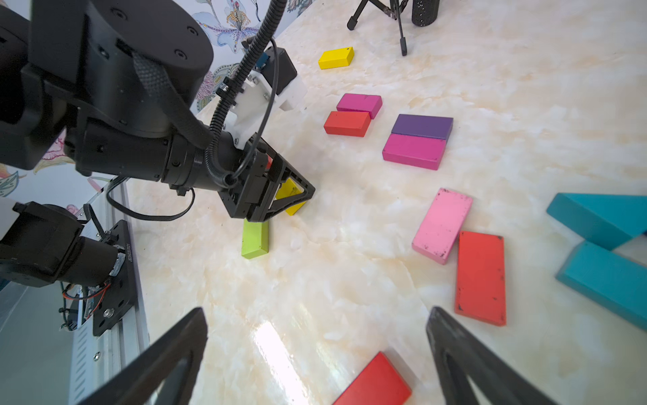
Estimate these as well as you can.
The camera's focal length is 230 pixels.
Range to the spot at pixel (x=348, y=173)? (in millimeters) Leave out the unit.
288
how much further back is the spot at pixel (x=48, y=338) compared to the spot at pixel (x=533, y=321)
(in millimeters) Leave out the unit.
216
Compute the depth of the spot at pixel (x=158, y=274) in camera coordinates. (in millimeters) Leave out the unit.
342
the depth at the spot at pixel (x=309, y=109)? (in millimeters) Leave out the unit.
390
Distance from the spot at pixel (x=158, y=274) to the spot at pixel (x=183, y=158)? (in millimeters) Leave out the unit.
256
